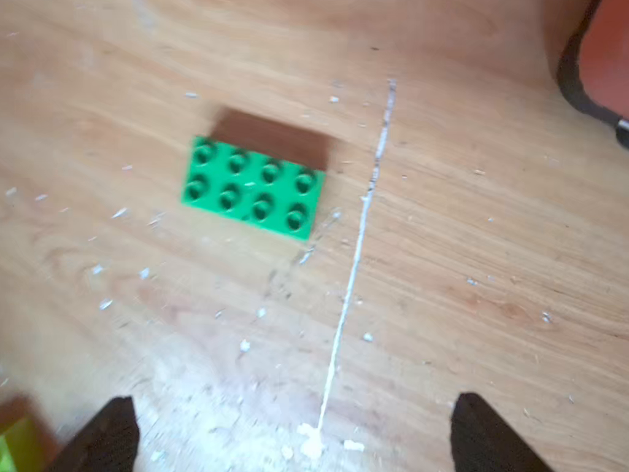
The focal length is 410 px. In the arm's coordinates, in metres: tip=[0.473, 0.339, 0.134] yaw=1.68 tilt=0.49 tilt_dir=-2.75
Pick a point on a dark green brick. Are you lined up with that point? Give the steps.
Dark green brick: at (253, 188)
Where the gripper would land: (332, 292)
Error right in the picture ~ -0.035 m
Error up in the picture ~ 0.048 m
Picture right, in the arm's axes = (cos(yaw), sin(yaw)) = (cos(1.68), sin(1.68)) = (-0.109, 0.994)
Picture up, in the arm's axes = (-sin(yaw), cos(yaw)) = (-0.994, -0.109)
Move = error right * picture right + error up * picture up = -0.035 * (-0.109, 0.994) + 0.048 * (-0.994, -0.109) = (-0.044, -0.040) m
Goal = tip + move = (0.473, 0.339) + (-0.044, -0.040) = (0.429, 0.299) m
Length of the move = sqrt((-0.044)**2 + (-0.040)**2) = 0.059 m
Lined up (within 0.02 m)? 0.059 >= 0.02, so no
